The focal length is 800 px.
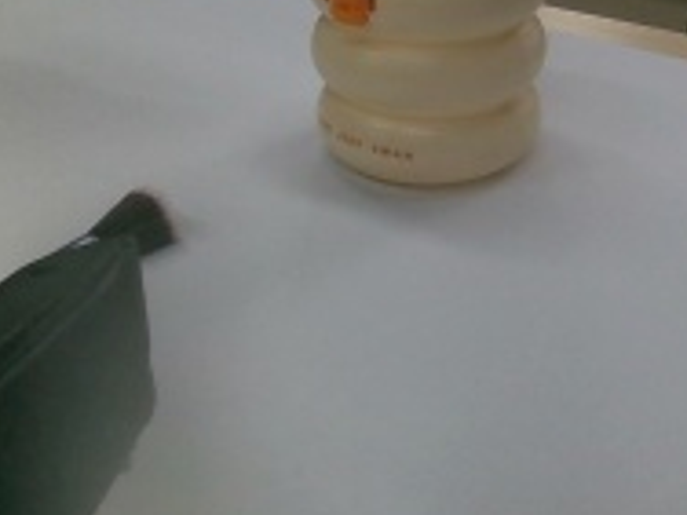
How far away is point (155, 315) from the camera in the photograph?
0.937ft

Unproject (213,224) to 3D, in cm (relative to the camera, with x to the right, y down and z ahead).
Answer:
(-5.1, -1.4, 33.1)

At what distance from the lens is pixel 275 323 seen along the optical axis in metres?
0.28

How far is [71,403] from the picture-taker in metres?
0.07

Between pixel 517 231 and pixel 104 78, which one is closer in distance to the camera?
pixel 517 231

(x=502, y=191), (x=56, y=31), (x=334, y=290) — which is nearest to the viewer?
(x=334, y=290)

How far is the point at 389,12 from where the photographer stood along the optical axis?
29.4 centimetres

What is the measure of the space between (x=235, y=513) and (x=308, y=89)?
272mm

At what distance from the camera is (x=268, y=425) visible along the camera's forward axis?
24.1 centimetres

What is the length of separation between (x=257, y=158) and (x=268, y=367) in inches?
5.56

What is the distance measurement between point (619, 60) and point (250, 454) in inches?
13.17

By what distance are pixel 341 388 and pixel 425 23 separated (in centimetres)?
14.0

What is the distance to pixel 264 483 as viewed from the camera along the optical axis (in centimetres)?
22.4

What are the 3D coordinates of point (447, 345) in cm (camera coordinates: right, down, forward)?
(3.5, 2.9, 26.1)

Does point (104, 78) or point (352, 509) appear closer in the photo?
point (352, 509)

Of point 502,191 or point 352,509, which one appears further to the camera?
point 502,191

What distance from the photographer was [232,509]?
217 mm

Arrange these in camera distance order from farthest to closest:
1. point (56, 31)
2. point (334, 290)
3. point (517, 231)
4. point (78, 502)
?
point (56, 31), point (517, 231), point (334, 290), point (78, 502)

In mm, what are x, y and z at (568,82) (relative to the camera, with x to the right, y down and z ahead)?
(125, -98, 426)

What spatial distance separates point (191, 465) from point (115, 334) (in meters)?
0.16

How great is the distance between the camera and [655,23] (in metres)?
1.52

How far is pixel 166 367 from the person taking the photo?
0.27m

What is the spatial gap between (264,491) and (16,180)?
21.6 centimetres
